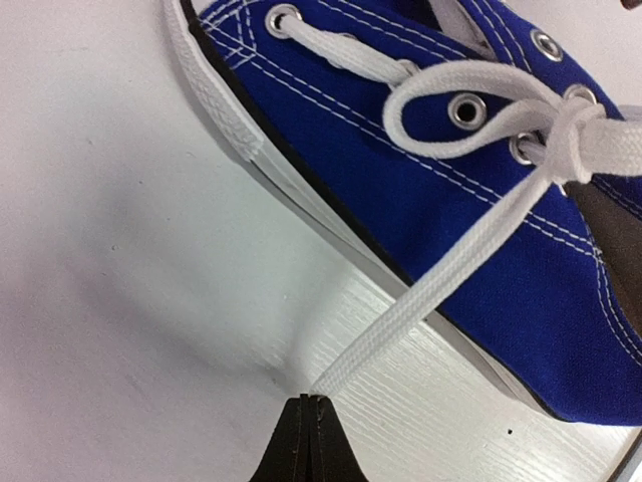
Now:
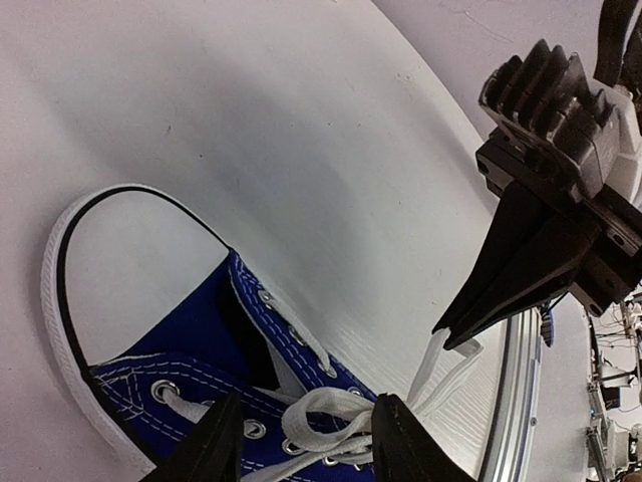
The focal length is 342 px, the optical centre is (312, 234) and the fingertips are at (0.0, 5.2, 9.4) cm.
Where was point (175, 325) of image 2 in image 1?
out of view
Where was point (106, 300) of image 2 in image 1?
out of view
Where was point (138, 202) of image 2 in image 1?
out of view
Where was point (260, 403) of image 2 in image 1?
[430, 42]
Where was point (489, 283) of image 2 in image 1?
out of view
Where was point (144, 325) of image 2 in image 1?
out of view
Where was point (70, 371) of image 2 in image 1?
[177, 26]
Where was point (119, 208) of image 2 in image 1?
out of view
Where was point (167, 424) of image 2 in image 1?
[284, 68]
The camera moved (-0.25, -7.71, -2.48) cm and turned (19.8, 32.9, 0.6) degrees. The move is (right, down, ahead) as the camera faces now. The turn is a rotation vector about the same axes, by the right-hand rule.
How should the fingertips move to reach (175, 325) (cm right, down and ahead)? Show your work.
Same point in image 1: out of view, so can't triangulate
Depth by eye ≈ 10.2 cm
Right of the camera ≈ -4.4 cm
Down from the camera ≈ 3.0 cm
From the fingertips = (right, down, depth) - fingertips = (-4.4, 3.0, 10.2) - (0.0, 5.2, 9.4) = (-4.4, -2.2, 0.8) cm
Would closing now pinch that exact spot? no
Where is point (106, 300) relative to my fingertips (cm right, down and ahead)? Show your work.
Same point in image 1: out of view, so can't triangulate
Depth by eye ≈ 9.3 cm
Right of the camera ≈ -6.5 cm
Down from the camera ≈ 2.1 cm
From the fingertips = (right, down, depth) - fingertips = (-6.5, 2.1, 9.3) - (0.0, 5.2, 9.4) = (-6.5, -3.1, -0.1) cm
Would closing now pinch that exact spot? no
